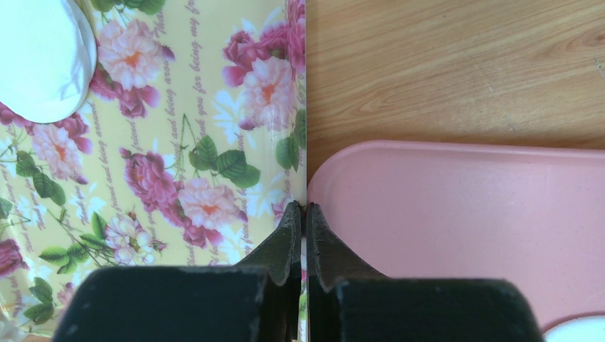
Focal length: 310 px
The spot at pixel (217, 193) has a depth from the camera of 6.5 inches.
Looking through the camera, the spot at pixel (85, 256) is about 7.3 inches away.
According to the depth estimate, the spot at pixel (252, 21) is 5.3 inches from the camera.
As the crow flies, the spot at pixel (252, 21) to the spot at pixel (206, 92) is 1.5 inches.
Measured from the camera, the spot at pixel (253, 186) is 6.3 inches away.
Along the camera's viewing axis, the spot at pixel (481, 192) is 5.7 inches out.
